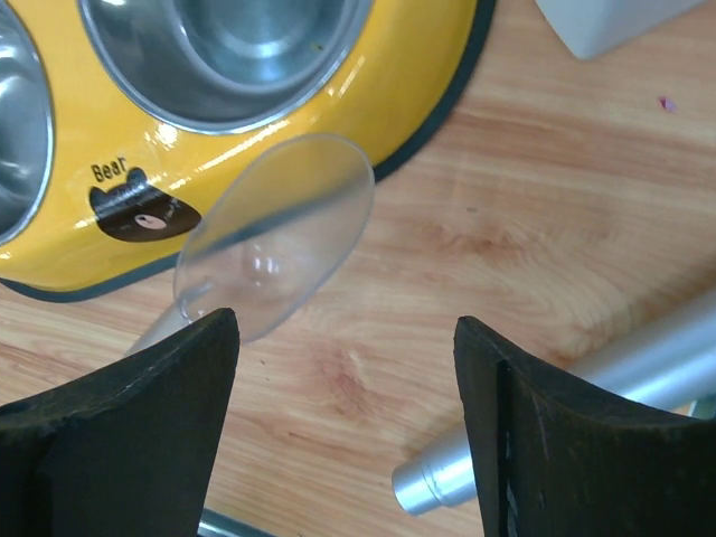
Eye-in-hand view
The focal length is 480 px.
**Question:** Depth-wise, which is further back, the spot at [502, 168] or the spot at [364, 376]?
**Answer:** the spot at [364, 376]

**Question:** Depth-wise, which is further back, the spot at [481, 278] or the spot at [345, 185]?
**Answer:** the spot at [481, 278]

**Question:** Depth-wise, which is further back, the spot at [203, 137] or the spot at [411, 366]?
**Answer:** the spot at [411, 366]

